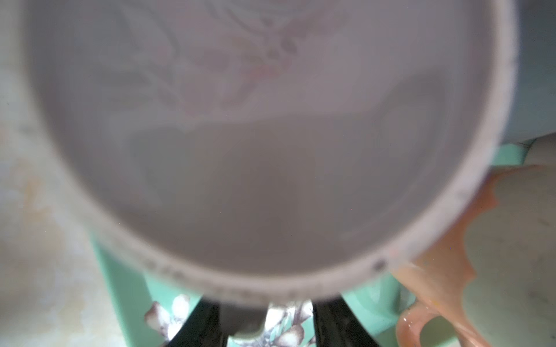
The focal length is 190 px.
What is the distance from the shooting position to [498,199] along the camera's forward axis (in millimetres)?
83

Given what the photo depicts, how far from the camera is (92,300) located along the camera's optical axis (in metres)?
0.134

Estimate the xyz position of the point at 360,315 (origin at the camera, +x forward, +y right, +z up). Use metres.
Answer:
(0.144, 0.067, -0.104)

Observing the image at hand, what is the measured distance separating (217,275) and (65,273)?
14.8 centimetres

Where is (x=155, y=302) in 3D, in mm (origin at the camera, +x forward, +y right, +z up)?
(134, -78, -89)

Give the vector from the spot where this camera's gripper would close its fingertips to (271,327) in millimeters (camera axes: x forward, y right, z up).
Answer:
(44, 2, -58)

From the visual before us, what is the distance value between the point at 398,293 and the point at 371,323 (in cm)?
2.9

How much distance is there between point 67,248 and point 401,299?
24.2 cm

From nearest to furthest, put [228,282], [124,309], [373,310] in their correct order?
[228,282]
[124,309]
[373,310]

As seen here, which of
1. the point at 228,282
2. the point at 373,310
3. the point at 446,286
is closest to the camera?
the point at 228,282

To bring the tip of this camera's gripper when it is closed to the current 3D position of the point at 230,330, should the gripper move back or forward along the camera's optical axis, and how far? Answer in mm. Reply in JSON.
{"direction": "back", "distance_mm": 31}

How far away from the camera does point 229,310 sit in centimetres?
6.4

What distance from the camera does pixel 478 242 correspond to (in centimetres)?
8.1

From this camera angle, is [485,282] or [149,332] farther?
[149,332]

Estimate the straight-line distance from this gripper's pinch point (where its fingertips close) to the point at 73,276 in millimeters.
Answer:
141

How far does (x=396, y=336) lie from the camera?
0.462ft

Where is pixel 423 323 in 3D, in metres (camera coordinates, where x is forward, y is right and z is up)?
(0.129, 0.102, -0.099)

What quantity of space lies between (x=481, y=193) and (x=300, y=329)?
0.135 meters

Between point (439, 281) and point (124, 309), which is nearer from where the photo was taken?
point (439, 281)

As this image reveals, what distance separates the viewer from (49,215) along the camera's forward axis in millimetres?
134

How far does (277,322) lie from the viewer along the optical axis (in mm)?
139

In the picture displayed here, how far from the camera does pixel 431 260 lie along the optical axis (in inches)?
3.97

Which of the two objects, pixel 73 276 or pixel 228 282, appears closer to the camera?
pixel 228 282

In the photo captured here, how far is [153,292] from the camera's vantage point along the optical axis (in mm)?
134

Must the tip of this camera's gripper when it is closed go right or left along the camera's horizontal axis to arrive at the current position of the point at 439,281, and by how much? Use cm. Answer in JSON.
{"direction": "right", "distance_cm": 8.6}

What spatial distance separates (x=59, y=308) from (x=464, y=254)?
0.785 feet

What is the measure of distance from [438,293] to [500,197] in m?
0.053
